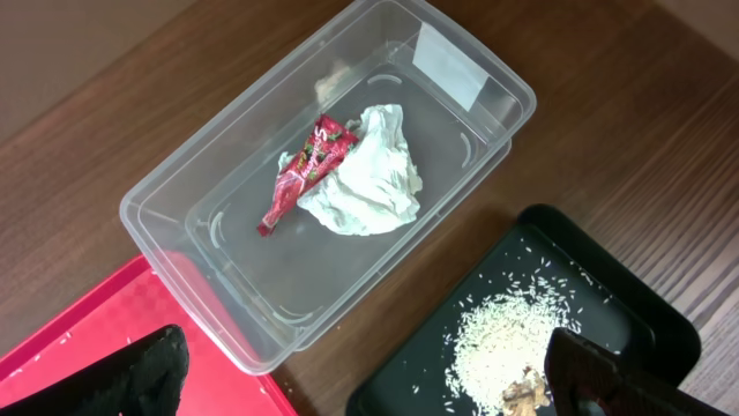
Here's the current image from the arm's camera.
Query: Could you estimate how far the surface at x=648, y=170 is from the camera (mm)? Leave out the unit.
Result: 399
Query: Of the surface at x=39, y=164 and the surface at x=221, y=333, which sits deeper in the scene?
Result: surface at x=39, y=164
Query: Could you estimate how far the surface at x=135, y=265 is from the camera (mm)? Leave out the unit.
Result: 382
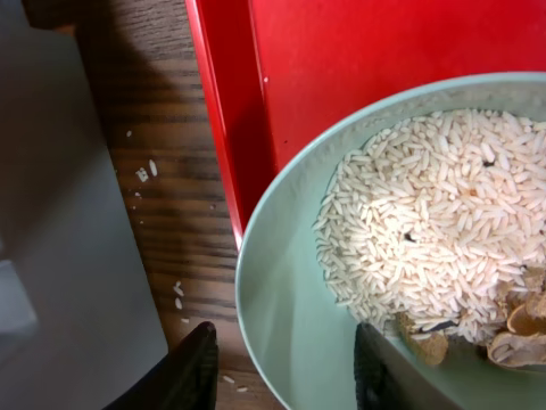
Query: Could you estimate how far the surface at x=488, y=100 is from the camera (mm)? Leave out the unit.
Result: 98
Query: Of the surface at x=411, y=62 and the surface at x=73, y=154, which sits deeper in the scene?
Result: surface at x=73, y=154
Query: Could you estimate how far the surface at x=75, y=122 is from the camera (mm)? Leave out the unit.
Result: 143
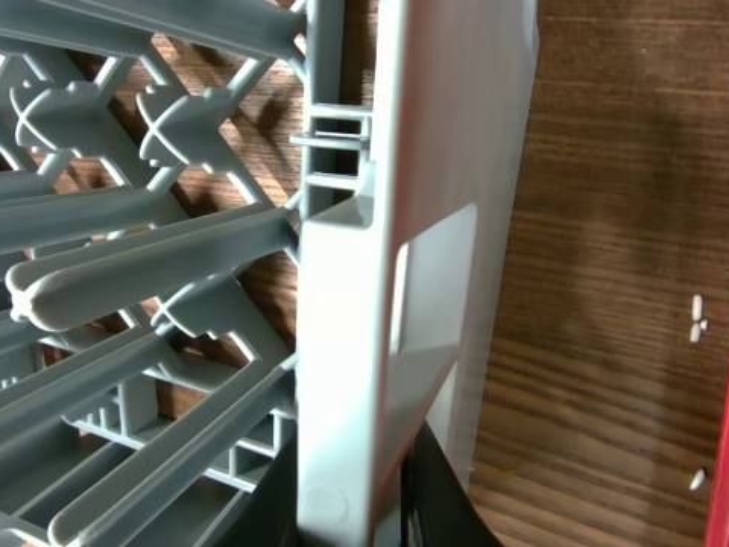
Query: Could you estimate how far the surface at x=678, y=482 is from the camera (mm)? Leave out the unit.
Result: 143
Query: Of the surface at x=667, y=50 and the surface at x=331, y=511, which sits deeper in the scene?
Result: surface at x=667, y=50
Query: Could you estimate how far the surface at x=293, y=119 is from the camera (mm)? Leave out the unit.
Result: 159
